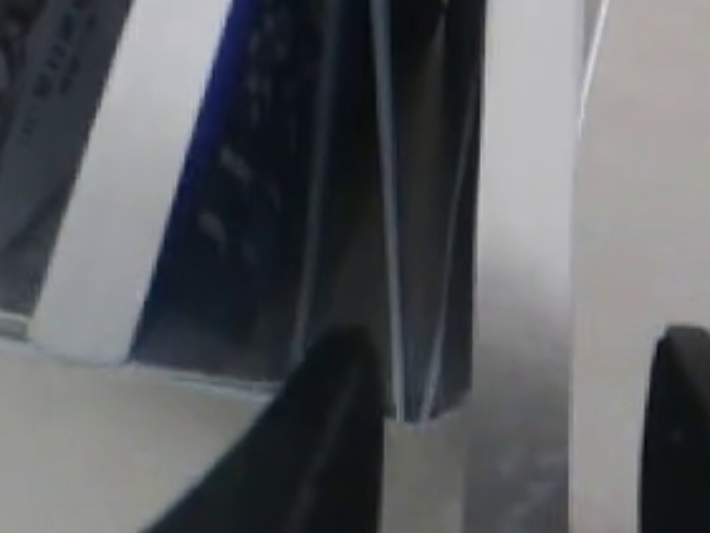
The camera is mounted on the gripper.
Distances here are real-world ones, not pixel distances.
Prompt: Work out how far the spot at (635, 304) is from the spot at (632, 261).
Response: Around 1.2 centimetres

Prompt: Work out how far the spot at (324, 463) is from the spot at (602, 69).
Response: Around 27.0 centimetres

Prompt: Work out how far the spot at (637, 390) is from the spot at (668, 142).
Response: Around 6.8 centimetres

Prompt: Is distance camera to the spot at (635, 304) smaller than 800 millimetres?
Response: Yes

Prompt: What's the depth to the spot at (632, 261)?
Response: Around 33.5 centimetres

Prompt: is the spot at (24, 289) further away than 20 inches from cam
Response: No

